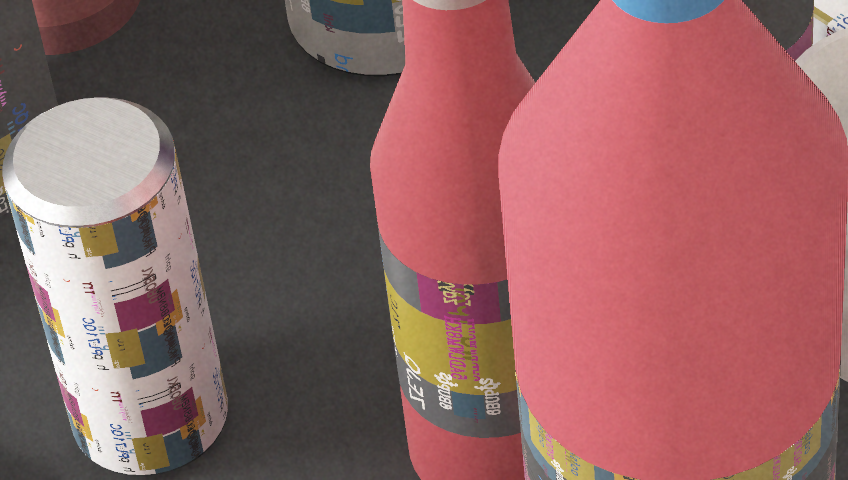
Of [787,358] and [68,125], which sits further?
[68,125]

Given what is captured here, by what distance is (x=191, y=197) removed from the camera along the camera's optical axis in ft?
3.475

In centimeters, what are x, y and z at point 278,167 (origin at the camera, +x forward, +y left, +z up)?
(106.5, 5.3, 2.6)

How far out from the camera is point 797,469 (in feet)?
2.571

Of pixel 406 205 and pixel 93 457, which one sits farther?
pixel 93 457

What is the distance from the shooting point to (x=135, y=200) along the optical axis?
881 millimetres

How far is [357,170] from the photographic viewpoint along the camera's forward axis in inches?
41.79

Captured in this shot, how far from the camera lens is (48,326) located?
3.055 feet

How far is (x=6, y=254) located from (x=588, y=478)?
13.18 inches

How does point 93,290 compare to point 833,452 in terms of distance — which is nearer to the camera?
point 833,452

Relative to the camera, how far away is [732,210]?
27.73 inches

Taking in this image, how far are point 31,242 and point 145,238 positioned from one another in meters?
0.035

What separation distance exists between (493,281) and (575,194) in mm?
162

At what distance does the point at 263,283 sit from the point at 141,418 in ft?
0.319

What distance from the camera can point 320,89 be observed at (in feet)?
3.575

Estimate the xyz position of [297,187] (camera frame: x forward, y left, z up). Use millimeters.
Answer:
(1058, 46, 19)

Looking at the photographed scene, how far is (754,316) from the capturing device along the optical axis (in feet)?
2.371
